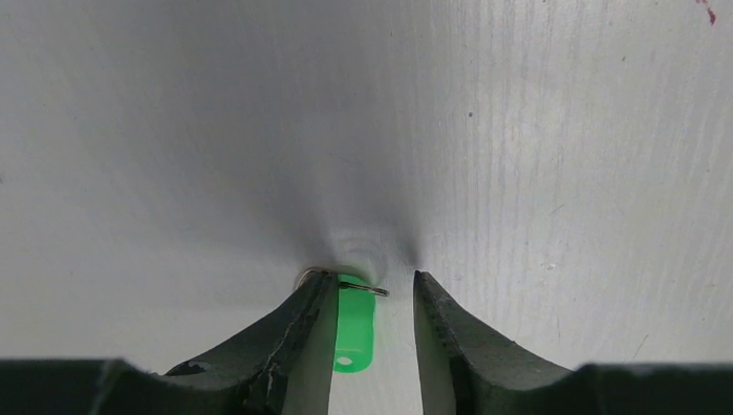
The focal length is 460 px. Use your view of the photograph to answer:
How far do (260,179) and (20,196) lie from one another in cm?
8.0

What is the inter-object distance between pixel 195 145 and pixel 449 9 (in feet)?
0.261

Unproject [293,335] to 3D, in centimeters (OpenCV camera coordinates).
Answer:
(-1.4, 2.5, 8.9)

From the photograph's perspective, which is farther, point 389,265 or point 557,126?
point 389,265

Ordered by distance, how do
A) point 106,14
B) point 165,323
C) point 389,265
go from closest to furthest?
point 106,14, point 389,265, point 165,323

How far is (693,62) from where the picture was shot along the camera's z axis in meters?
0.113

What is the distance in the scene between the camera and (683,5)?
0.106 meters

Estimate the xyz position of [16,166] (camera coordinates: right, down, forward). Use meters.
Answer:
(-0.107, -0.013, 0.141)

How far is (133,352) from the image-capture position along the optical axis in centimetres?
19.4

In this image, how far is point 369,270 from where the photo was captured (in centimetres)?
16.0

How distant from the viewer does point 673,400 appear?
1.20 inches

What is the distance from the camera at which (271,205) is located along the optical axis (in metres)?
0.146

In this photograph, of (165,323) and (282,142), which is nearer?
(282,142)

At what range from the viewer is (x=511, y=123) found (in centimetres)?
12.5

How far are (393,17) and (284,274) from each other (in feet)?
0.308

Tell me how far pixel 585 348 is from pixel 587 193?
0.078 m

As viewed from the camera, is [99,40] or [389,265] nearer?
[99,40]

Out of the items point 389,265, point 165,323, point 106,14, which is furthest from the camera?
point 165,323

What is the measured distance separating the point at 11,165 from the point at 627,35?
0.585 feet

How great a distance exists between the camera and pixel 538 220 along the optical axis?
144mm

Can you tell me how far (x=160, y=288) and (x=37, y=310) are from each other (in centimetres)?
5.6

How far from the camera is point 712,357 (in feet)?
0.588

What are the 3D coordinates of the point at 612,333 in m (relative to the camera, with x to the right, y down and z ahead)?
(0.097, 0.050, 0.174)
